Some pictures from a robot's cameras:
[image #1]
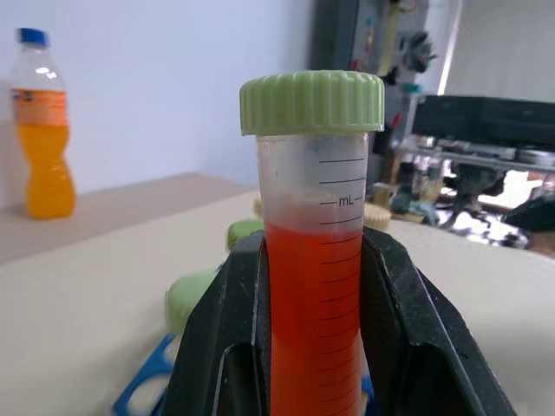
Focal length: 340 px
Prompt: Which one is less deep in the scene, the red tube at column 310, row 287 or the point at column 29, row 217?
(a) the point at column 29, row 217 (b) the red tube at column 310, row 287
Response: (b)

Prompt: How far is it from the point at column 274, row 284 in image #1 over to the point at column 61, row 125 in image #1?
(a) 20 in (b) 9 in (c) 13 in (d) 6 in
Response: (a)

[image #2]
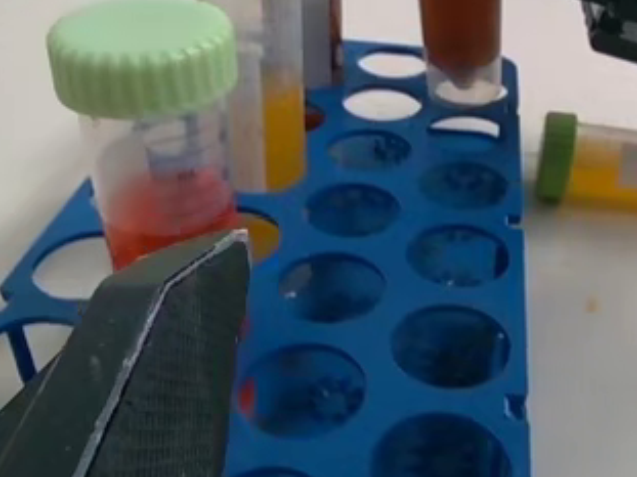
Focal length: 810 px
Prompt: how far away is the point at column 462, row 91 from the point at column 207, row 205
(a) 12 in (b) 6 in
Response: (b)

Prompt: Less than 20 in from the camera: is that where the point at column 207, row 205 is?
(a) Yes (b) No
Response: (a)

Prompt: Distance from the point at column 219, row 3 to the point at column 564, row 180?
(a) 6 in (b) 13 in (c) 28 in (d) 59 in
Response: (a)

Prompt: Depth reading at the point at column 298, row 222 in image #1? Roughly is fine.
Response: 3 in

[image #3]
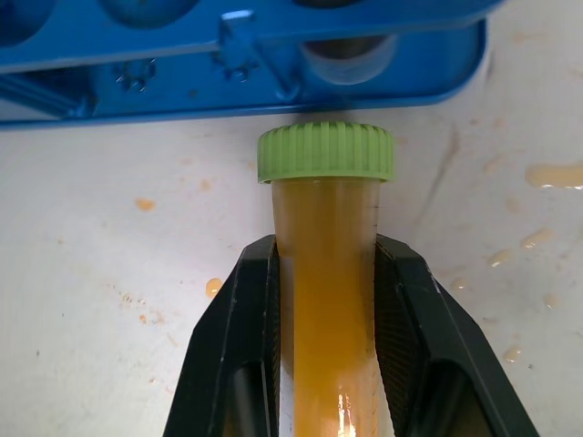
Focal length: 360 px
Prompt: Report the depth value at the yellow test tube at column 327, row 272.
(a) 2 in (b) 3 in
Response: (b)

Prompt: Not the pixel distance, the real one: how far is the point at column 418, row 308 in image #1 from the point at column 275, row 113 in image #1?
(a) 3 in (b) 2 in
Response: (b)

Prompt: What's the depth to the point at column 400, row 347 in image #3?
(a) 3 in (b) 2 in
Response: (a)

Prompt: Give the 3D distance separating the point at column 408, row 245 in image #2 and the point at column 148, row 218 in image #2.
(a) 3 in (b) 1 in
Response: (a)

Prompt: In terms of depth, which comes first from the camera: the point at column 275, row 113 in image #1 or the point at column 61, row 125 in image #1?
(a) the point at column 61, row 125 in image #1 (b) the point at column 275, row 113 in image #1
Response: (b)

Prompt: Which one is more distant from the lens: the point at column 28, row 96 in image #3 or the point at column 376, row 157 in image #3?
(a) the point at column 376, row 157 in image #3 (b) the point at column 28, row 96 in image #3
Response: (b)

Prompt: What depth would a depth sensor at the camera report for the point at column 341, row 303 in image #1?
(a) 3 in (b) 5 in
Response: (a)

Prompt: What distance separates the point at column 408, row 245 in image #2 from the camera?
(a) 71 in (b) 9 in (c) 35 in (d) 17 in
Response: (b)

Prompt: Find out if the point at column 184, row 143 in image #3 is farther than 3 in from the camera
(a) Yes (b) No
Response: (a)

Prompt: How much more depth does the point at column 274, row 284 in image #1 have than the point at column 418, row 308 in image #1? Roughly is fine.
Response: 1 in

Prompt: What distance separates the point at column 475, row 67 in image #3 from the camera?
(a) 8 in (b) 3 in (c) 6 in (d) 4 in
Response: (d)

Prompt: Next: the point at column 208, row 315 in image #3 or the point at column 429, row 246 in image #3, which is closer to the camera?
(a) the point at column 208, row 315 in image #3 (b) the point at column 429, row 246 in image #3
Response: (a)

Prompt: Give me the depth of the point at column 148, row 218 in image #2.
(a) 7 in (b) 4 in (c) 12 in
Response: (a)

